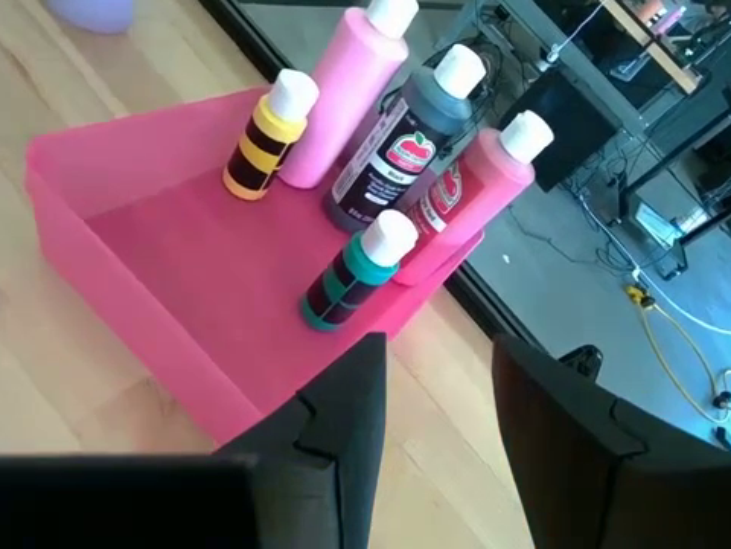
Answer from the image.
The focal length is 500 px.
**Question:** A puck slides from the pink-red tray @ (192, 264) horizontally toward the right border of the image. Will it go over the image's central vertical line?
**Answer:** Yes

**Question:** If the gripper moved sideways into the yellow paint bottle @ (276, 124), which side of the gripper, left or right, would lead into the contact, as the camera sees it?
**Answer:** Left

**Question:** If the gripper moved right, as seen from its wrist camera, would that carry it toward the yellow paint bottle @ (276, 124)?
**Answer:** No

